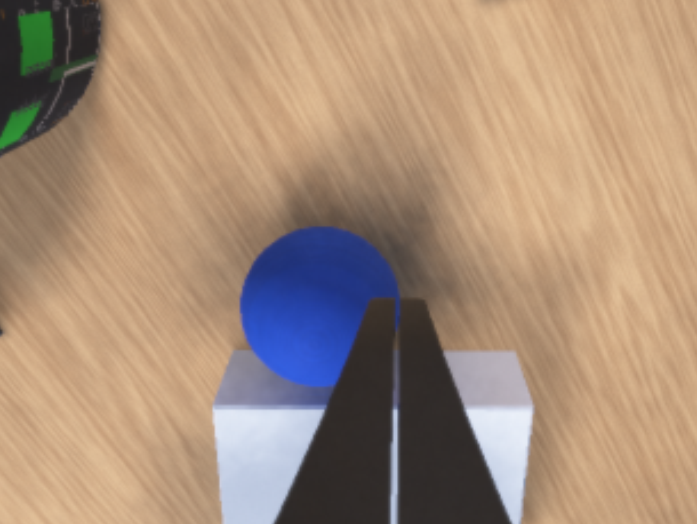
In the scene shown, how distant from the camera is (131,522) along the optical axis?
255 millimetres

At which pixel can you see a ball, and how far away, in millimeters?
[311,300], 175 millimeters

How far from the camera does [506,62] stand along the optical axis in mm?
189

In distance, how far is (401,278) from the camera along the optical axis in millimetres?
215

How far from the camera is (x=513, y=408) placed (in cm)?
19.5

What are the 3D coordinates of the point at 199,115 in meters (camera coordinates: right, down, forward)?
(-0.040, -0.040, 0.199)

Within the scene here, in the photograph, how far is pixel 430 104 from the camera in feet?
0.638

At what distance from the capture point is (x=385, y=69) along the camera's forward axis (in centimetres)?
19.2

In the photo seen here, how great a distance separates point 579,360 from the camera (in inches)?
8.81

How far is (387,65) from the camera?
0.191m
